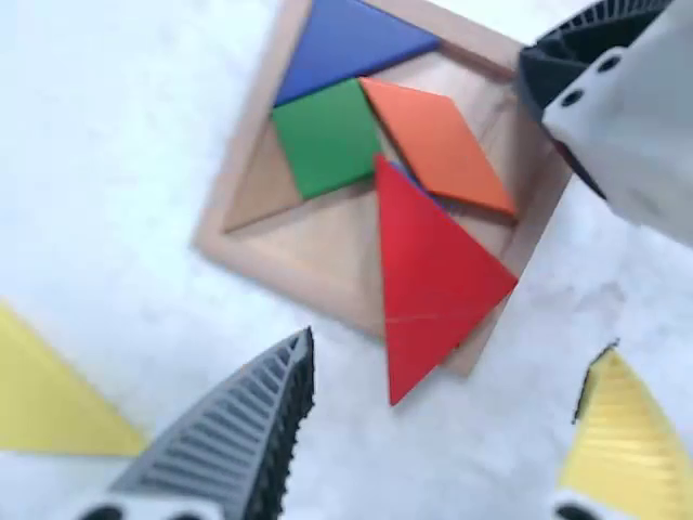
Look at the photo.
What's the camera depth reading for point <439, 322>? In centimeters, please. That's 19.0 cm.
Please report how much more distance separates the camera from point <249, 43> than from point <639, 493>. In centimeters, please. Roughly 11.4 cm.
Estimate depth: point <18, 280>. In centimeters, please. It's about 21.5 cm away.
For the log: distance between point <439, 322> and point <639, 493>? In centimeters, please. Close to 11.2 cm.
